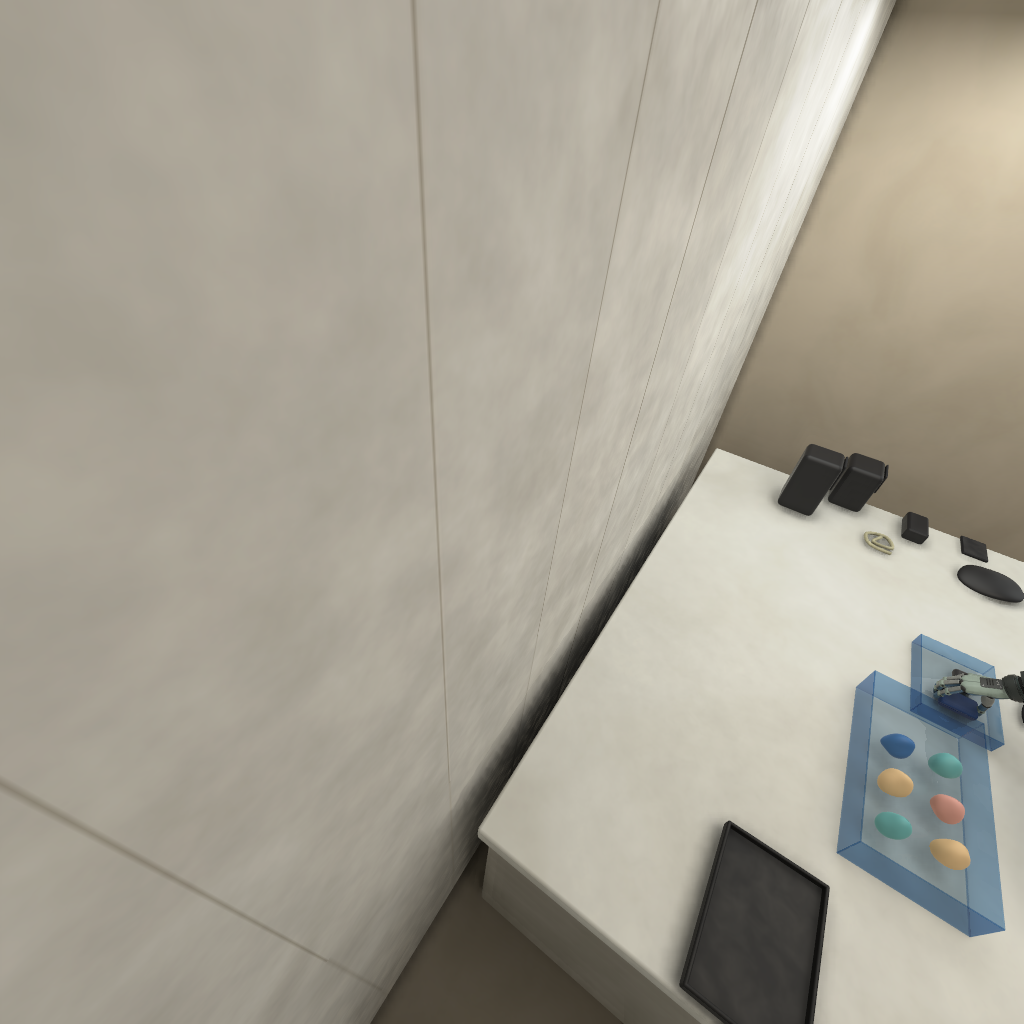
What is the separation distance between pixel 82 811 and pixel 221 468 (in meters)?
0.204

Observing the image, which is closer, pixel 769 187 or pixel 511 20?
pixel 511 20

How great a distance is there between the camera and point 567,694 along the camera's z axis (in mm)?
1228

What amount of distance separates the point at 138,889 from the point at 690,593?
4.723 feet

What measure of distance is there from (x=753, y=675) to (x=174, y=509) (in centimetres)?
143.0

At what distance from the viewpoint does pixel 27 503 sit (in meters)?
0.181

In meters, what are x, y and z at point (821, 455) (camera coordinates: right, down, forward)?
(1.114, -0.203, 1.714)

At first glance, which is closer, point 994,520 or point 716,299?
point 716,299

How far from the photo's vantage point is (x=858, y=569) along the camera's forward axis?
1639 millimetres

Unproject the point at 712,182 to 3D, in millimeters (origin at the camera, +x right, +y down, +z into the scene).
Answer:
(300, -493, 712)

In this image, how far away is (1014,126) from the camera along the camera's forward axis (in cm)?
147.6

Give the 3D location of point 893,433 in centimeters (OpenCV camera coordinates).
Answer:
(167.0, -34.4, 208.4)

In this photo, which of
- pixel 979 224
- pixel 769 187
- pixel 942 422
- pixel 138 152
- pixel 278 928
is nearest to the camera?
pixel 138 152

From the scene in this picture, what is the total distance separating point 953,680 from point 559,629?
1.051 metres

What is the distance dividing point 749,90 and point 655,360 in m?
0.383

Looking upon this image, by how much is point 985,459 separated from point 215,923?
2.748 meters

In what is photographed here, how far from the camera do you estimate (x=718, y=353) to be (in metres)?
1.479

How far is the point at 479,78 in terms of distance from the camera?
27.3 centimetres

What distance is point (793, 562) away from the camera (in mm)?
1642

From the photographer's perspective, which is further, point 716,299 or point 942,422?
point 942,422

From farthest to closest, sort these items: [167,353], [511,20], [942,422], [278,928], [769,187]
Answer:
[942,422]
[769,187]
[278,928]
[511,20]
[167,353]

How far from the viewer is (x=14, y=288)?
0.154 meters

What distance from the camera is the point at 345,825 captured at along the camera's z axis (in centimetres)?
57.4
